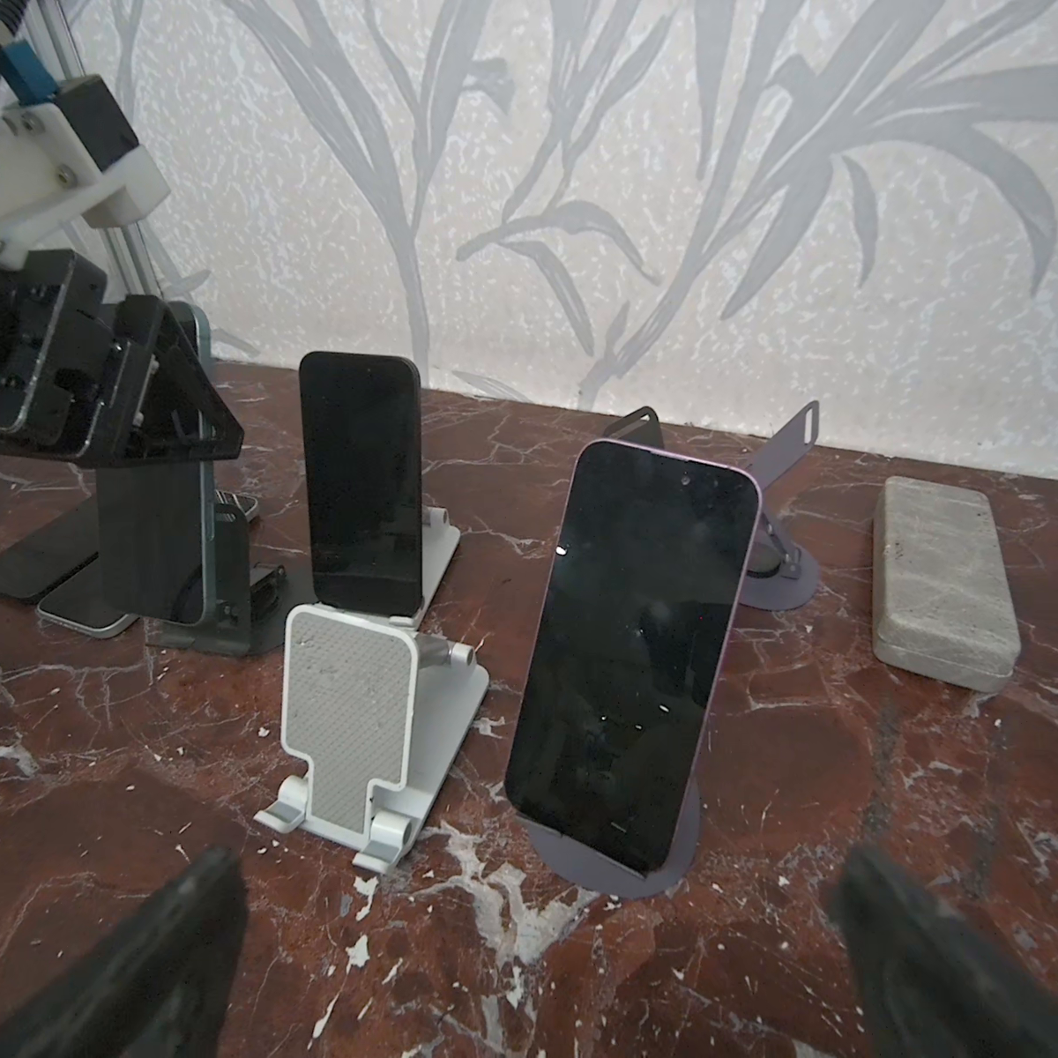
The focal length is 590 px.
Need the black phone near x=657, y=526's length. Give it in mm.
~143 millimeters
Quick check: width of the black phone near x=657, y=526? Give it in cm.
~6.9 centimeters
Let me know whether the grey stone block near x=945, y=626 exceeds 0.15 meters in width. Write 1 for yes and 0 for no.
0
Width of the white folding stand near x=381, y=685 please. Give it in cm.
~8.4 centimeters
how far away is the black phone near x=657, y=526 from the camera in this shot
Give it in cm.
~22.0 centimeters
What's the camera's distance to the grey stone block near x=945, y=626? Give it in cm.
~32.8 centimeters
